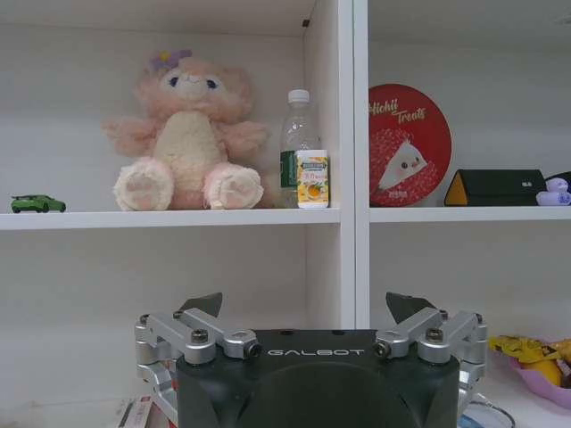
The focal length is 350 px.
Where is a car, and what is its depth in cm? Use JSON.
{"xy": [38, 204], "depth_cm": 45.3}
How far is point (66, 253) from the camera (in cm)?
62.1
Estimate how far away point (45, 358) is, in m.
0.622
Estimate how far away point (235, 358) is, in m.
0.128
